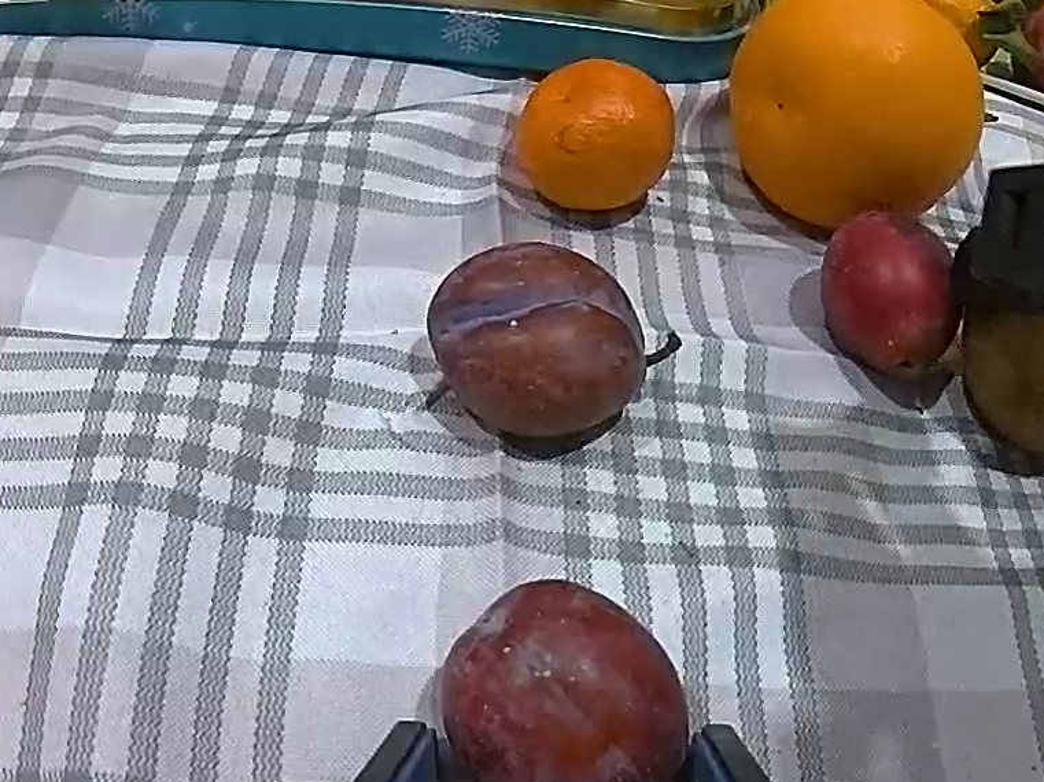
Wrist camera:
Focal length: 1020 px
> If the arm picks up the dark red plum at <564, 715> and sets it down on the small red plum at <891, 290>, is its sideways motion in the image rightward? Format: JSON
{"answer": "yes"}
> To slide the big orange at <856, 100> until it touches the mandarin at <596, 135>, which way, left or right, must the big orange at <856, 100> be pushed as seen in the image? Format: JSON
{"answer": "left"}
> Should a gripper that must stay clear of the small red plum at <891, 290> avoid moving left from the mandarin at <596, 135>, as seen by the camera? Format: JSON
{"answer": "no"}
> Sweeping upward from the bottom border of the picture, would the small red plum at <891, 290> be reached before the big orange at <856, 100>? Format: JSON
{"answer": "yes"}
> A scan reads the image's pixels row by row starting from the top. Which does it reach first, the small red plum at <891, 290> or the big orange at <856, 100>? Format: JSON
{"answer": "the big orange"}
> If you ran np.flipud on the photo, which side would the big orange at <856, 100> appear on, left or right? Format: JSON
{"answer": "right"}
